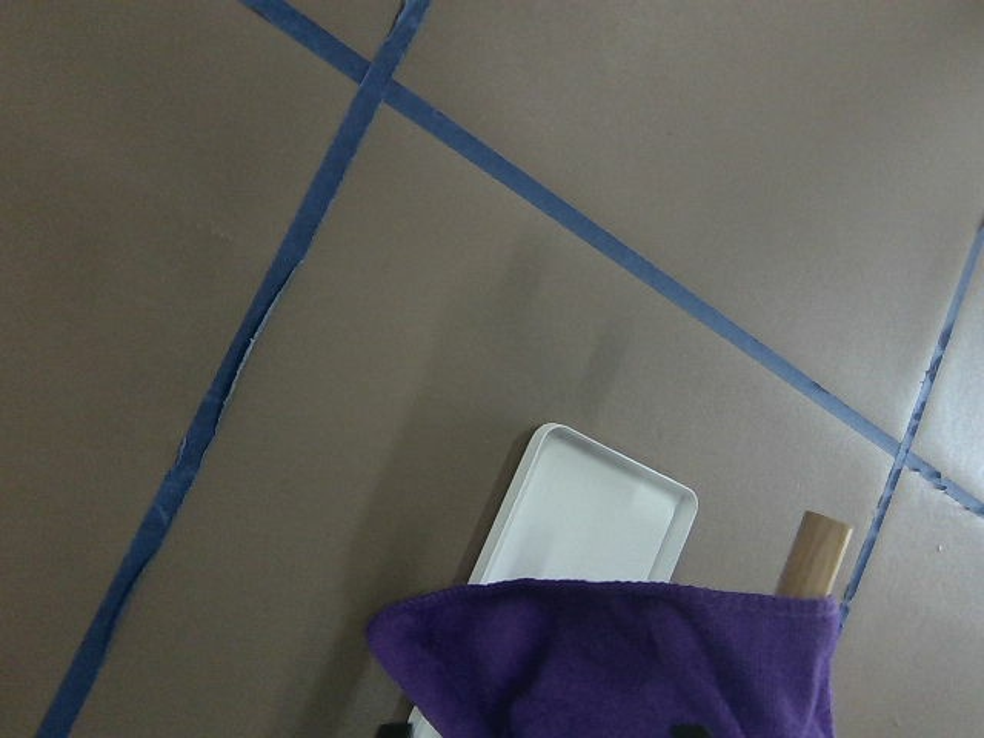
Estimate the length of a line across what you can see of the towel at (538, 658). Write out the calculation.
True size ≈ 16.6 cm
Edges: (378, 658), (831, 658)
Size in pixels = 831 − 378 = 453 px
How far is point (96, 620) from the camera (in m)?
0.25
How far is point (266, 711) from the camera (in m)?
0.28
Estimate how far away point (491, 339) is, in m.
0.32
